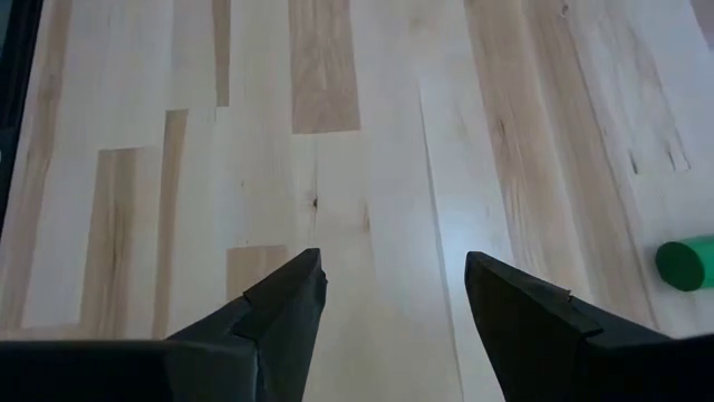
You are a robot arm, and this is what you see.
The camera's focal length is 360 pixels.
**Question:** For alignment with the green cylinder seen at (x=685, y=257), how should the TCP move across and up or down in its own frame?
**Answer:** right 173 millimeters; down 45 millimeters

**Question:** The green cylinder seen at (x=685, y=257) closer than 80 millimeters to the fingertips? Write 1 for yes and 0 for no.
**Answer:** 0

